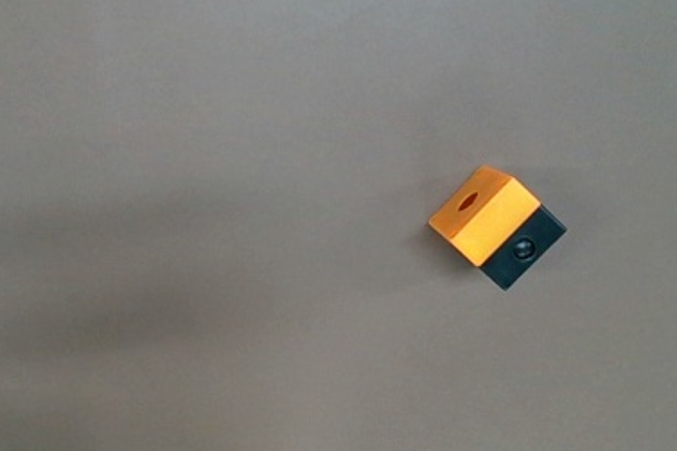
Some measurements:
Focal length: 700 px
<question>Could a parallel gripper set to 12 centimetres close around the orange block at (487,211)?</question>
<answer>yes</answer>
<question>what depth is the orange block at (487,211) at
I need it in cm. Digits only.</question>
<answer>55</answer>
